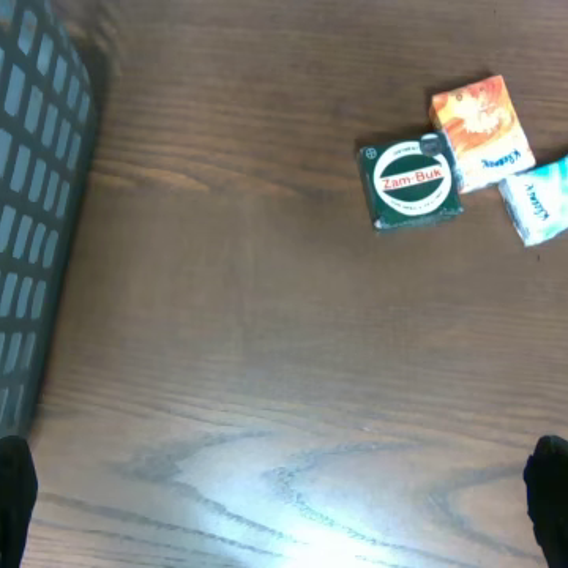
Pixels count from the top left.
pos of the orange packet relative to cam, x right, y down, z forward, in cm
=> (14.3, -12.7, 37.2)
